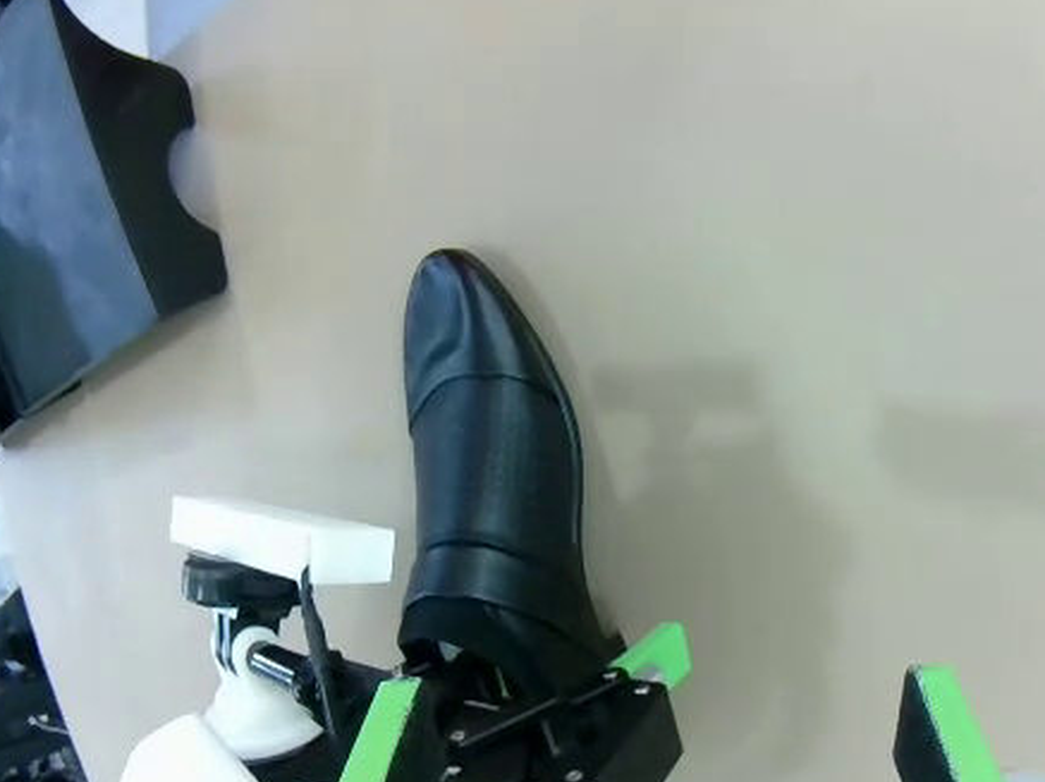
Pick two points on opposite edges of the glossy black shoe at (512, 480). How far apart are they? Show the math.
Real span ≈ 16.7 cm
Edges: (509, 684), (515, 304)
Apparent span = √((515 - 509)² + (684 - 304)²) = 380 px
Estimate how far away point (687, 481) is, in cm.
38.4
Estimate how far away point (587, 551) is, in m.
0.411
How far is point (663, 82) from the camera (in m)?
0.358
